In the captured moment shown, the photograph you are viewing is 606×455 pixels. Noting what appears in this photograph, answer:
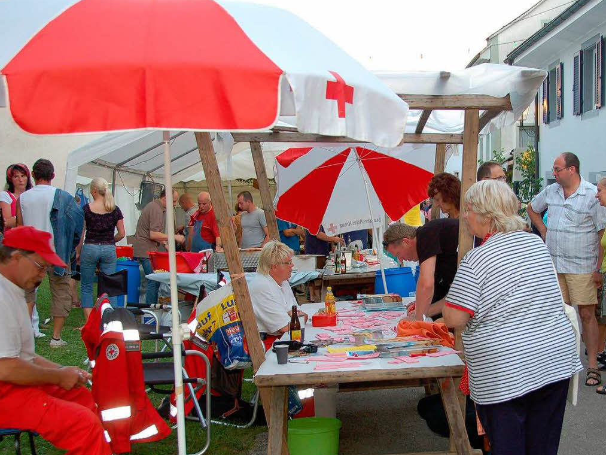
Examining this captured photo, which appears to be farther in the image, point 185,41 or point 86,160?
point 86,160

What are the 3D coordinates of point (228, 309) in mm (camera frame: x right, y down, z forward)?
(-534, 593, 4666)

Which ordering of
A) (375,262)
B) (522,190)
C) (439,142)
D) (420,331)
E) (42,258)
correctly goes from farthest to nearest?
(522,190), (375,262), (439,142), (420,331), (42,258)

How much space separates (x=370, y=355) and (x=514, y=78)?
1.85m

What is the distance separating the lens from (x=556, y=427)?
3.11m

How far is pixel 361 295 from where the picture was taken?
630 cm

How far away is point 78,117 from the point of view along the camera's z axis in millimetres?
2260

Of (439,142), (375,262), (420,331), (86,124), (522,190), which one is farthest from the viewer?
(522,190)

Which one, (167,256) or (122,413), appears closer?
(122,413)

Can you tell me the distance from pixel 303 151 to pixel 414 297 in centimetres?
280

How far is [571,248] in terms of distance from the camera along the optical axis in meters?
6.23

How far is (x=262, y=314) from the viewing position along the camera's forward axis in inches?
201

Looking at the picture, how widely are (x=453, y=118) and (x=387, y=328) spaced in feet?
7.44

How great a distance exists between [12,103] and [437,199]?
3.31 meters

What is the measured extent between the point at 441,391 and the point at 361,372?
631mm

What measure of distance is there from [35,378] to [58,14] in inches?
70.6

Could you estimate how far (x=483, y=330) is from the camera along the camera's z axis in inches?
119

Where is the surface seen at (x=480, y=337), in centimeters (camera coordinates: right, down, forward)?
(83, 51, 303)

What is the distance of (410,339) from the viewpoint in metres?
4.15

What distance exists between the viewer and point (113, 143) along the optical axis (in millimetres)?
9588

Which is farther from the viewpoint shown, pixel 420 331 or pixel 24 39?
pixel 420 331

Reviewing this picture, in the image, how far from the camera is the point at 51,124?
2244 mm

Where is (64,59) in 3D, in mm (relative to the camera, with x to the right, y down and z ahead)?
(-854, -600, 2317)
